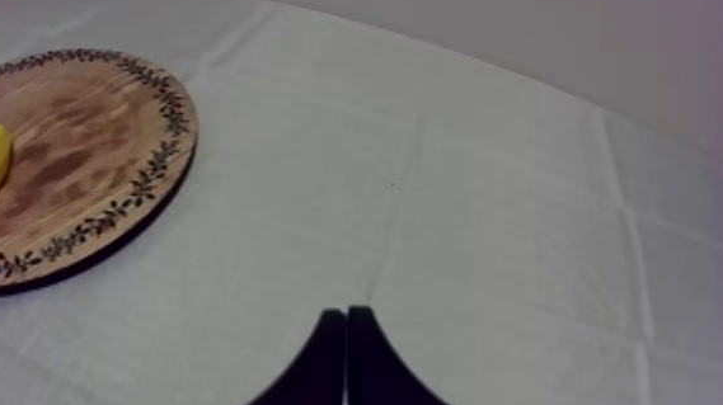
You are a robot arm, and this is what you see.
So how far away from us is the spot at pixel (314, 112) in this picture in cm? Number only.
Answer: 45.3
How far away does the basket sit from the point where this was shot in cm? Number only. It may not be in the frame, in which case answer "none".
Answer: none
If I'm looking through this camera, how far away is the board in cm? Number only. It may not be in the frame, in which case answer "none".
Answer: 34.9
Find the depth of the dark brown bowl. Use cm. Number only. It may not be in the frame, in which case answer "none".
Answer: none
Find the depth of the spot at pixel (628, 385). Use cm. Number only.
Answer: 30.5
